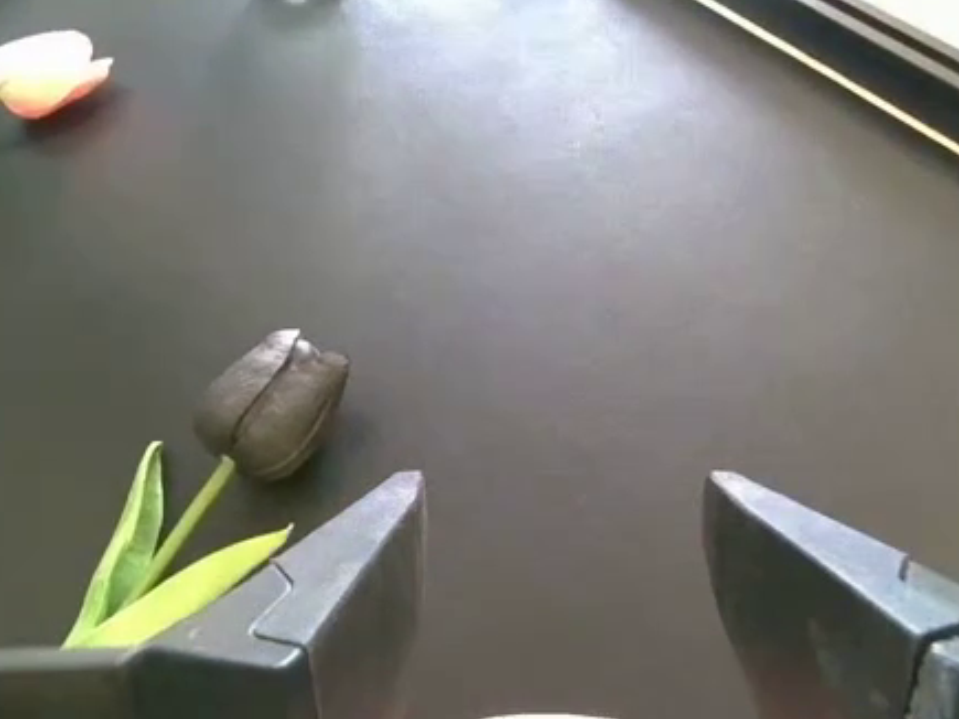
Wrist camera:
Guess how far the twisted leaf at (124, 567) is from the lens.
I'd say 20.1 centimeters.
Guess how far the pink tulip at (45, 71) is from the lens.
I'd say 31.0 centimeters.
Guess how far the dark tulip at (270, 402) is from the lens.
I'd say 20.3 centimeters.
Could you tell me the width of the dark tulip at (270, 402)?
About 3.3 centimeters, judging by the image.
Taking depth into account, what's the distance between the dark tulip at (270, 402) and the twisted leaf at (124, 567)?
About 6.2 centimeters apart.
